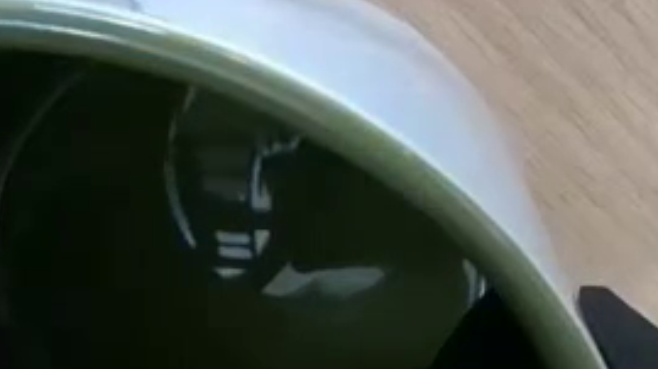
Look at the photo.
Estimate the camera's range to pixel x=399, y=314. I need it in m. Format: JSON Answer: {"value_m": 0.140}
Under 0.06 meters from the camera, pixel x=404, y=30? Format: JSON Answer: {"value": false}
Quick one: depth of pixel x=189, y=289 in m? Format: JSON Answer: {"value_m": 0.145}
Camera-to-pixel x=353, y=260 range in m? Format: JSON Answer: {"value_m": 0.140}
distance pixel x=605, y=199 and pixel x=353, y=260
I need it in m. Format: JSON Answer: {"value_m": 0.054}
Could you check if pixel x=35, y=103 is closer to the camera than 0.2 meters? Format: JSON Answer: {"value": true}
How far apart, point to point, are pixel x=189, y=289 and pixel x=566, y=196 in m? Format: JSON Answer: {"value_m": 0.073}
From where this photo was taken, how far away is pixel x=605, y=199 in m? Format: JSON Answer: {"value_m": 0.153}
